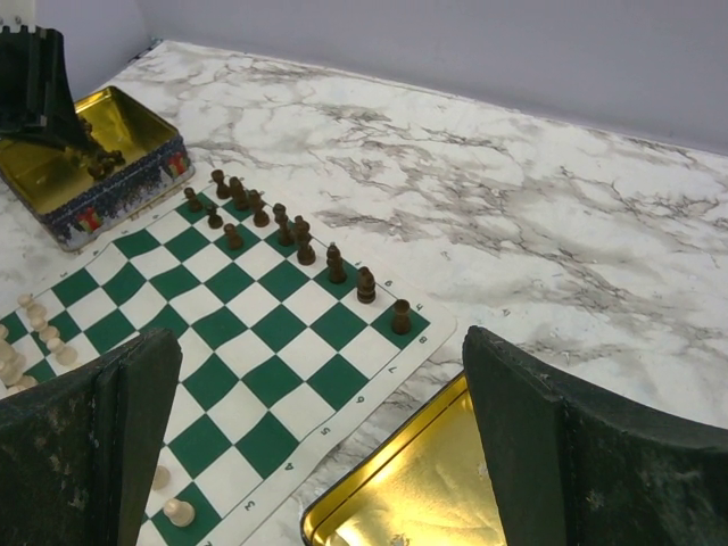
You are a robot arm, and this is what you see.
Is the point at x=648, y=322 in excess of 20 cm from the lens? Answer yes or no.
Yes
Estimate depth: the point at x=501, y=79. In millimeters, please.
612 mm
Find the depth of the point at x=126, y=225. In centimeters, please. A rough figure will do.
51 cm
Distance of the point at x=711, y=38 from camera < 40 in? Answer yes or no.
Yes
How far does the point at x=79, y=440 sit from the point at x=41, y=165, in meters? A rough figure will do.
0.62 m
